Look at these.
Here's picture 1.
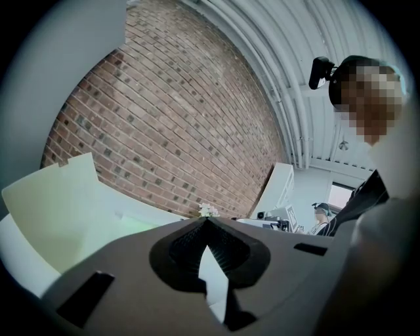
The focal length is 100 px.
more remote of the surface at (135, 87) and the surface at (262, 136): the surface at (262, 136)
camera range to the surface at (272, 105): 124.7 centimeters
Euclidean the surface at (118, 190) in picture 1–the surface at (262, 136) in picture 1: 154.1 centimeters
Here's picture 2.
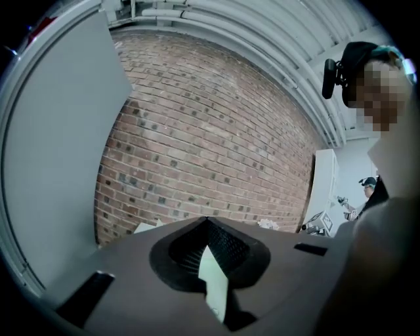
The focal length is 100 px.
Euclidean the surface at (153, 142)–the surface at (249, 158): 66.4 centimeters
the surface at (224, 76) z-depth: 67.0 centimeters
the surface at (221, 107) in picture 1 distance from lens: 76.3 centimeters
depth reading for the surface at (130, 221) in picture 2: 48.6 centimeters
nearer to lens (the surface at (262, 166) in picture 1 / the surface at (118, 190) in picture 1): the surface at (118, 190) in picture 1
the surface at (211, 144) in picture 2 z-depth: 63.7 centimeters
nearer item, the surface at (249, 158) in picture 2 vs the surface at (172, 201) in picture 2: the surface at (172, 201) in picture 2
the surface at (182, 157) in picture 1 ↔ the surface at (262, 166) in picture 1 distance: 112.7 centimeters
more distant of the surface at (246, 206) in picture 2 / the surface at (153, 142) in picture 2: the surface at (246, 206) in picture 2
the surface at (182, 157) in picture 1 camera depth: 68.1 centimeters
